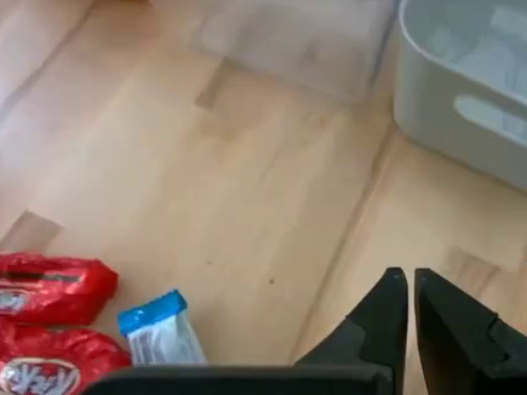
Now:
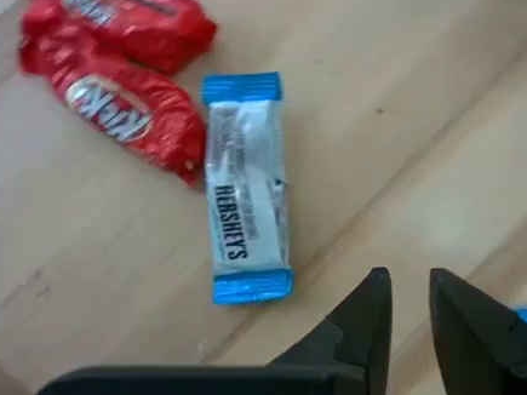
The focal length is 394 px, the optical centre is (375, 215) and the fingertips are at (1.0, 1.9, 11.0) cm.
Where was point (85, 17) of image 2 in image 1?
[4, 308]
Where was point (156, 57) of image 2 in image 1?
[71, 318]
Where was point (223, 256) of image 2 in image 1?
out of view
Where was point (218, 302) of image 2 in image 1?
out of view
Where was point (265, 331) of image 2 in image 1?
out of view
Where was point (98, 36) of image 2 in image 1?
[17, 322]
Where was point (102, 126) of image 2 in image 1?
out of view
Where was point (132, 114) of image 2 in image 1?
[60, 374]
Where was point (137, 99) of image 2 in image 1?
[62, 360]
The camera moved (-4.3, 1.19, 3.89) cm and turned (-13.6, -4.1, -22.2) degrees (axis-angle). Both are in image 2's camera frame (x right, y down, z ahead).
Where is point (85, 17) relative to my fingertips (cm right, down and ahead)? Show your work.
In image 1: (4, 308)
Lens distortion: small
Without the rotation = (4, 308) rotated by (13.6, 4.1, 22.2) degrees = (59, 79)
Disparity in y = 79 − 17 = 62 px
Pixels from centre = 79 − 215 = -136 px
Depth = (focal length × move down − pixels from centre × move ahead) / disparity = (394 × 1.19 − (-136) × 3.89) / 62 = (468.86 − (-529.04)) / 62 = 997.9 / 62 = 16.1 cm
Right of the camera ≈ -12.0 cm
Down from the camera ≈ -8.2 cm
Offset = (right, down, depth) − fingertips = (-12.0, -8.2, 16.1) − (1.0, 1.9, 11.0) = (-13.0, -10.1, 5.1) cm
Between the fingers? no
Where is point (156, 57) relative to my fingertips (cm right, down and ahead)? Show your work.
In image 1: (71, 318)
Lens distortion: small
Without the rotation = (71, 318) rotated by (13.6, 4.1, 22.2) degrees = (115, 112)
Disparity in y = 112 − 57 = 55 px
Pixels from centre = 112 − 215 = -103 px
Depth = (focal length × move down − pixels from centre × move ahead) / disparity = (394 × 1.19 − (-103) × 3.89) / 55 = (468.86 − (-400.67)) / 55 = 869.53 / 55 = 15.8 cm
Right of the camera = (x − centre x) × depth / focal length = (156 − 375) × 15.8 / 394 = -8.8 cm
Down from the camera = (y − centre y) × depth / focal length = (57 − 215) × 15.8 / 394 = -6.3 cm
Offset = (right, down, depth) − fingertips = (-8.8, -6.3, 15.8) − (1.0, 1.9, 11.0) = (-9.8, -8.2, 4.8) cm
Between the fingers? no
